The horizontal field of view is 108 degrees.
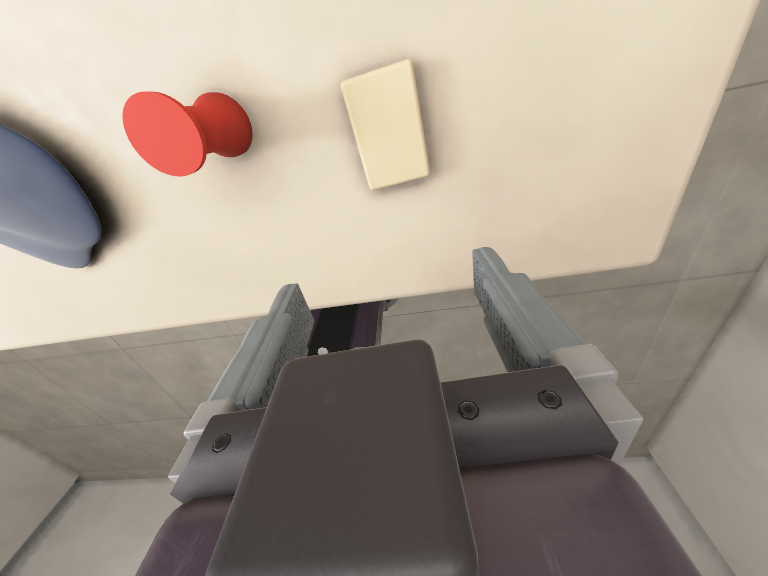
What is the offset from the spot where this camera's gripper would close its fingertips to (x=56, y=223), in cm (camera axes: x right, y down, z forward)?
(-34.6, -6.8, 13.8)

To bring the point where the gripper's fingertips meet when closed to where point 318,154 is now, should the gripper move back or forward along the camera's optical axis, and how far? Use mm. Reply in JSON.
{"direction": "forward", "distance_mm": 114}

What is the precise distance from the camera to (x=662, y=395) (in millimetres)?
1627

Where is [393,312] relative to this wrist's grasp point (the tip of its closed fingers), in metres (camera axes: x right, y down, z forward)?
(0.044, 0.119, 1.203)

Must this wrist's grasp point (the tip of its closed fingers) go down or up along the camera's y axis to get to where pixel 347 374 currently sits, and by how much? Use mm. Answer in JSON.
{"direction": "down", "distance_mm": 16}

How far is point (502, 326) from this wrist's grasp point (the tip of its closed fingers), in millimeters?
66

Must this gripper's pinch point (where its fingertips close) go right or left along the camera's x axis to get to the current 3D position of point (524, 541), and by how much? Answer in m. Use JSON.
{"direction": "right", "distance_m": 0.020}

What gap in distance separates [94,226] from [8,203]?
77 millimetres

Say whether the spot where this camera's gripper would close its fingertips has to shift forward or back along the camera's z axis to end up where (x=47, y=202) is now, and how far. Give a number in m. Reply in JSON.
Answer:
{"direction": "forward", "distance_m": 0.123}

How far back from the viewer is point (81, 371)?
5.685 ft

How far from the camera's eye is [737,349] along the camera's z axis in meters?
1.28

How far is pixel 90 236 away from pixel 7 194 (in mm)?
71

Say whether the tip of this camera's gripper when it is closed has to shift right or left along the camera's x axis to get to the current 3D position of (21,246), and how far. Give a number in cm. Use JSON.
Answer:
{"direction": "left", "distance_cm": 43.5}

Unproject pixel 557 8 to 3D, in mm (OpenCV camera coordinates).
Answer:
(129, -207, 209)

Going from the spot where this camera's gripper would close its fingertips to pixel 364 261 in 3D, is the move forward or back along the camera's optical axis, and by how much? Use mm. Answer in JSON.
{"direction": "forward", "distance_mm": 179}

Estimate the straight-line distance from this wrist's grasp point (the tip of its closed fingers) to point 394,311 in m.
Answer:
1.21

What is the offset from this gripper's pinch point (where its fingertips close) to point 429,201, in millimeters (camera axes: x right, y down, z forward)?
(46, -90, 135)

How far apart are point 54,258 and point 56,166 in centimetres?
14.5

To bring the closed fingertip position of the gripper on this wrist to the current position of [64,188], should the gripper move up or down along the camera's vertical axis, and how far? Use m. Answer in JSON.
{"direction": "up", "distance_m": 0.097}

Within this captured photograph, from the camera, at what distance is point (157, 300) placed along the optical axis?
0.39 meters
